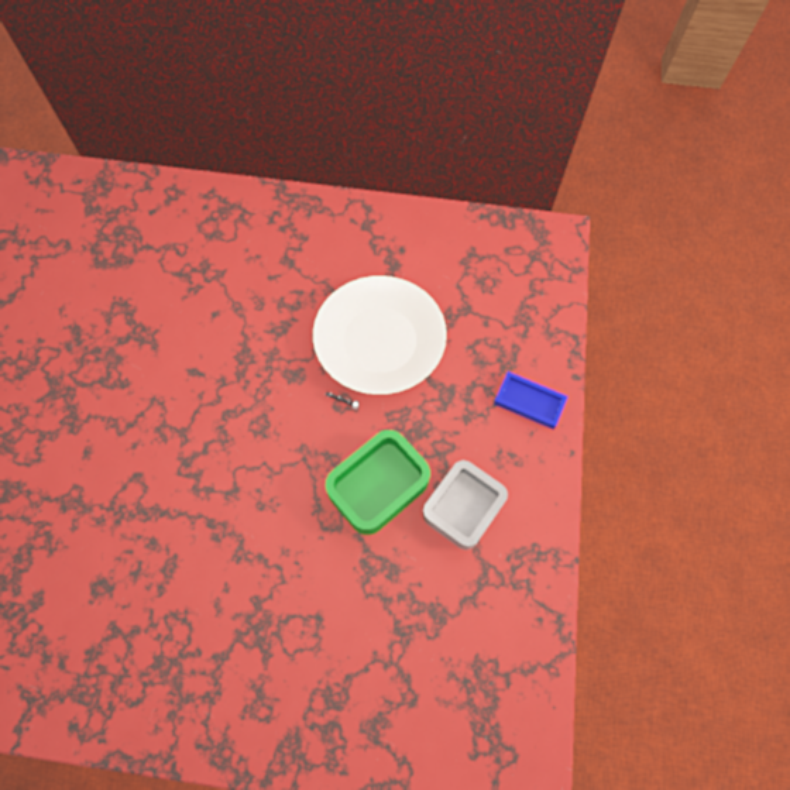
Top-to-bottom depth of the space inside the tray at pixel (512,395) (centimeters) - 0.8 centimeters
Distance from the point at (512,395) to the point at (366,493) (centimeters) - 21.3 centimeters
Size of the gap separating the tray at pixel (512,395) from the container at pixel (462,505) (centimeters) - 8.8 centimeters
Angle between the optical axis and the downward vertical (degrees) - 23°
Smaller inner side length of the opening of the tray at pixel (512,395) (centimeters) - 3.2 centimeters
